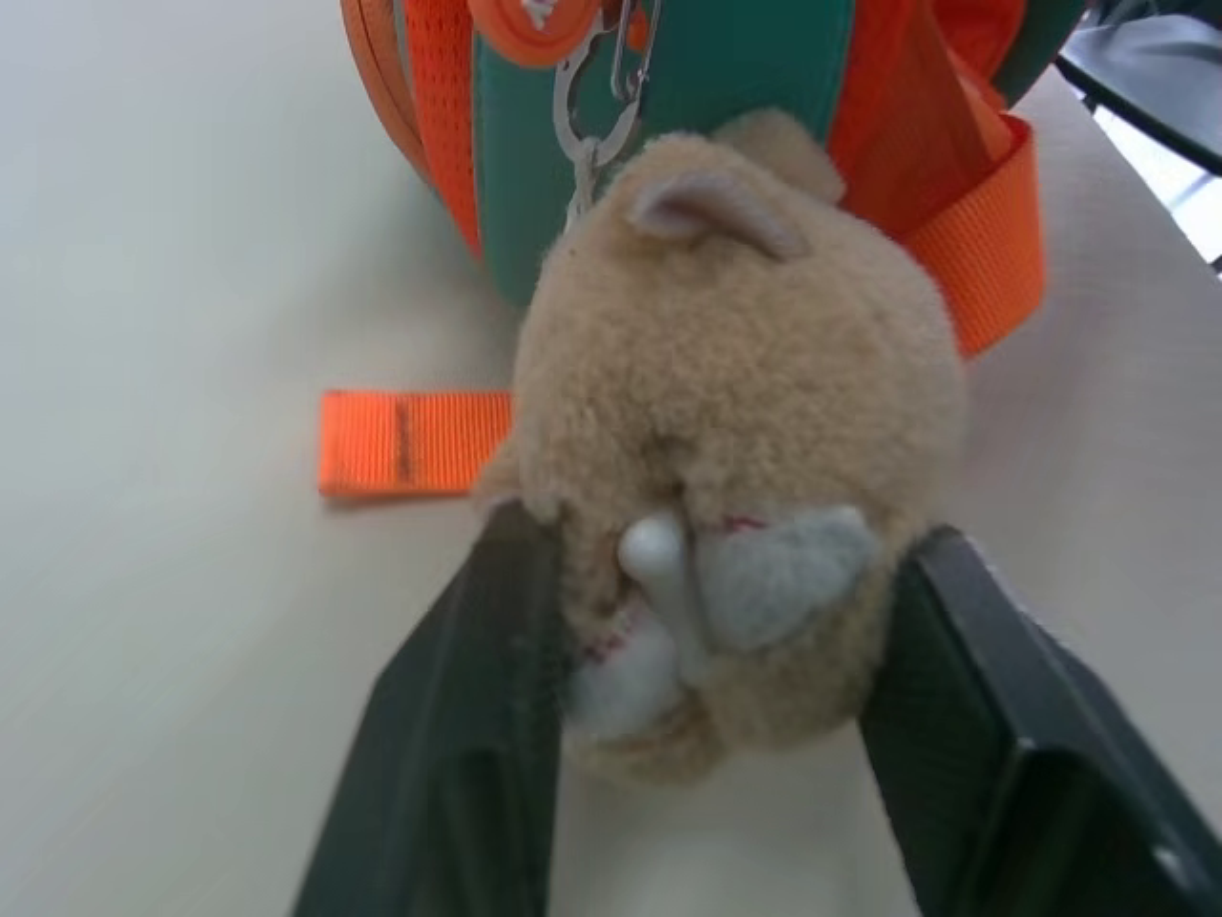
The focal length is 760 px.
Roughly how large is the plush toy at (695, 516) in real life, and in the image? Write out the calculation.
True size ≈ 8.3 cm
Opposite edges: (606, 772), (823, 154)
Size in pixels = √((823 - 606)² + (772 - 154)²) = 655 px
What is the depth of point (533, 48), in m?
0.101
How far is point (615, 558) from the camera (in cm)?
8.1
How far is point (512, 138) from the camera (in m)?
0.116
